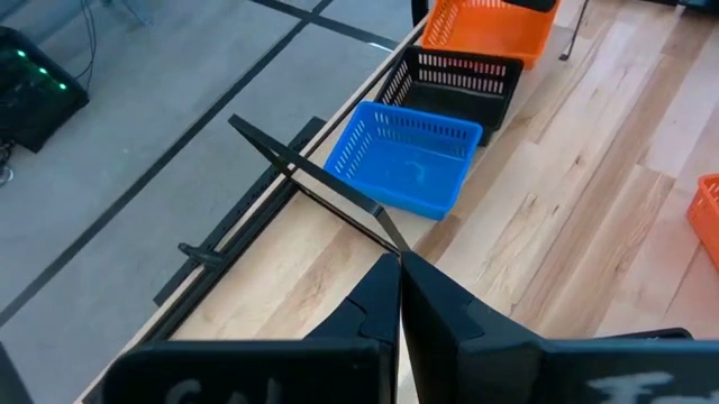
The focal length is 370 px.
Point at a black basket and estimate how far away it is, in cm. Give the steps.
Pixel: (455, 84)
Opposite edges: (399, 60), (508, 105)
Apparent span = √((508 − 399)² + (105 − 60)²) = 118 px
Real span ≈ 16.2 cm
Depth = focal length × real span / apparent span = 370 × 16.2 / 118 = 50.8 cm
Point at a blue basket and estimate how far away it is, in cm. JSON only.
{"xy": [402, 152], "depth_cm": 46.7}
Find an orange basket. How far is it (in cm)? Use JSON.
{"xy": [488, 27], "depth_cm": 56.1}
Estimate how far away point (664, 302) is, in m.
0.371
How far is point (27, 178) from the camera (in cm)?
209.9
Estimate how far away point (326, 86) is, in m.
1.884
